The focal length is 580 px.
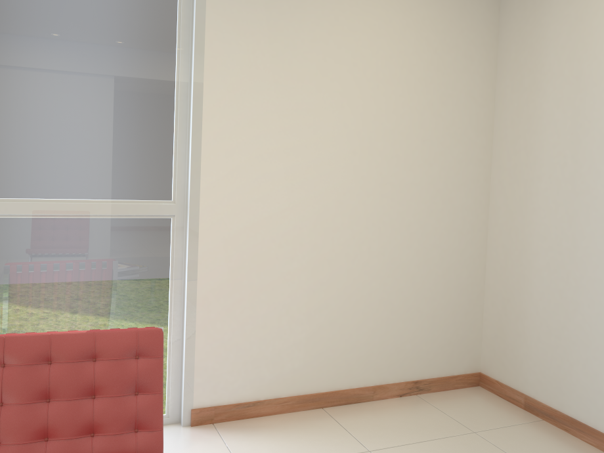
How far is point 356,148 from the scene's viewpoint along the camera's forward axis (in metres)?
3.60

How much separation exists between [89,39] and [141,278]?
130 centimetres

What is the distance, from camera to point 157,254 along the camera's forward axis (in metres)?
3.24

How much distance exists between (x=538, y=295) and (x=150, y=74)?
8.83 ft

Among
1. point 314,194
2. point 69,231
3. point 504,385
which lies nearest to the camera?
point 69,231

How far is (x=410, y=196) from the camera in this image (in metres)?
3.80

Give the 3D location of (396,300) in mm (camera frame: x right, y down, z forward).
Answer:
(620, 481, 3839)

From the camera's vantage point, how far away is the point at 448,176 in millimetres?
3904

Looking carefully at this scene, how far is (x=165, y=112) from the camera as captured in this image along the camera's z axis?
317 centimetres

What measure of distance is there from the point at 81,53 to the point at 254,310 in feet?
5.59

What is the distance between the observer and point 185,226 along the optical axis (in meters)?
3.27

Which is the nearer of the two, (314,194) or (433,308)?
(314,194)

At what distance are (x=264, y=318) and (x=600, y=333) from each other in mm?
1892

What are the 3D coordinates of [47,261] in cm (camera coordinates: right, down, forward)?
(-132, 18, 302)

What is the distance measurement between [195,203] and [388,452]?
169cm

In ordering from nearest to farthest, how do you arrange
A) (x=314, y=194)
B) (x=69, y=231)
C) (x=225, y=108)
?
(x=69, y=231)
(x=225, y=108)
(x=314, y=194)

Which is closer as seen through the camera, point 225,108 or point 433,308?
point 225,108

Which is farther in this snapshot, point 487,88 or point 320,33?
point 487,88

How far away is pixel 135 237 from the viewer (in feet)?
10.4

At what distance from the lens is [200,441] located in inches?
125

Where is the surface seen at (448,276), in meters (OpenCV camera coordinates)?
(1.00, 0.34, 3.99)

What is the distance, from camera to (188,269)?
128 inches

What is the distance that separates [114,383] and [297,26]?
7.18 feet
